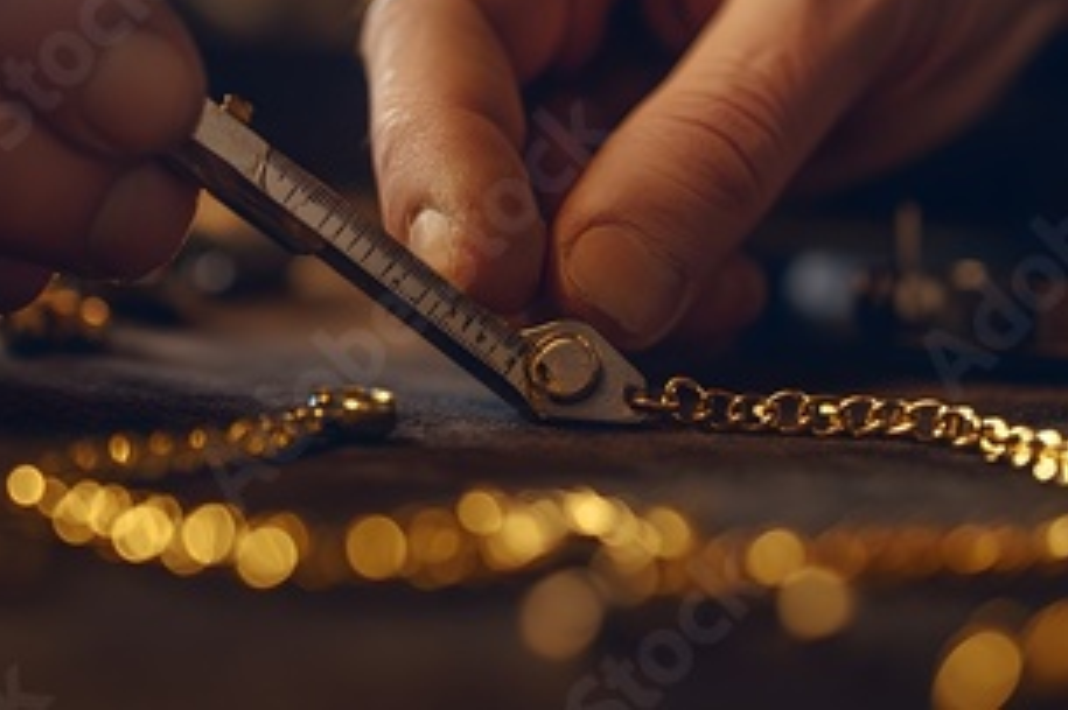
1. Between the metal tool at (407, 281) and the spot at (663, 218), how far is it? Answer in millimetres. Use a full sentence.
The spot at (663, 218) and the metal tool at (407, 281) are 57 mm apart.
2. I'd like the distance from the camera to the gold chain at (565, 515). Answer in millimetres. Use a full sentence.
In camera coordinates, the gold chain at (565, 515) has a depth of 336 mm.
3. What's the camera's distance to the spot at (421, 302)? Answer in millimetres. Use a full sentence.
Relative to the camera, the spot at (421, 302) sits at a depth of 409 mm.
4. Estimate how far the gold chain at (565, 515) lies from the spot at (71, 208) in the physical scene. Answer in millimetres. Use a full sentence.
The vector from the spot at (71, 208) to the gold chain at (565, 515) has a length of 103 mm.
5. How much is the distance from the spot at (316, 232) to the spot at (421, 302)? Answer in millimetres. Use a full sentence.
The direct distance between the spot at (316, 232) and the spot at (421, 302) works out to 20 mm.
